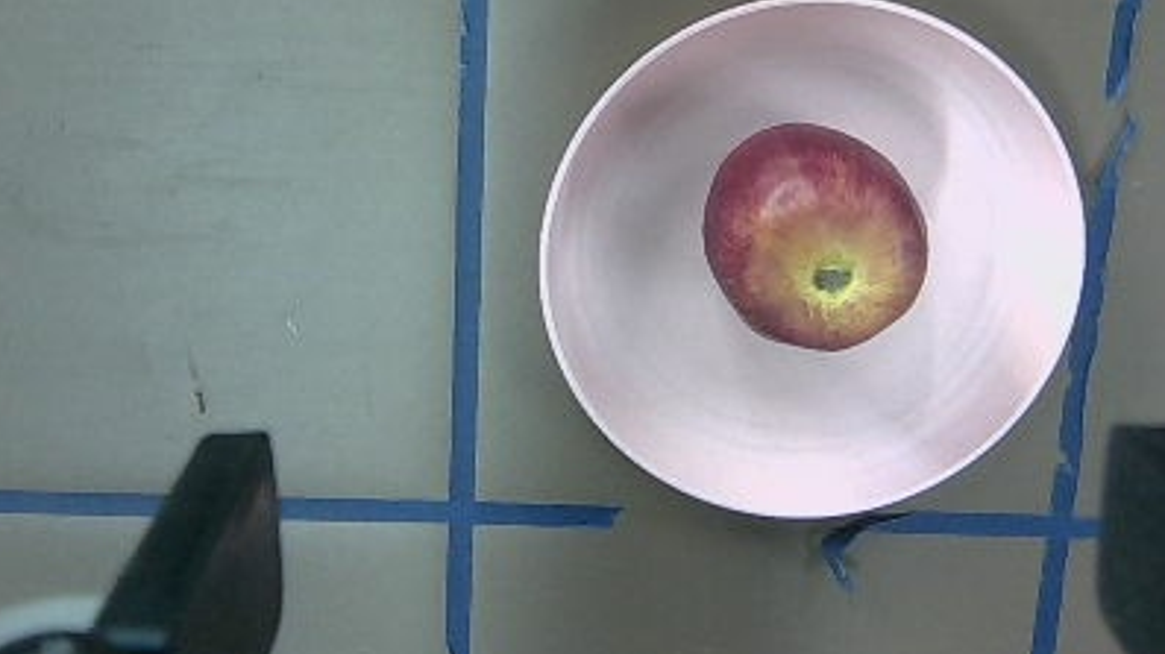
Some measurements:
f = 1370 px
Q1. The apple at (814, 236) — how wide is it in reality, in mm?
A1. 69 millimetres, roughly.

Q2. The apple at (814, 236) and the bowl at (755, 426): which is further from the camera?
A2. The bowl, I'd say.

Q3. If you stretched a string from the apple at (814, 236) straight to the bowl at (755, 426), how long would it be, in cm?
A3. About 11.5 centimetres.

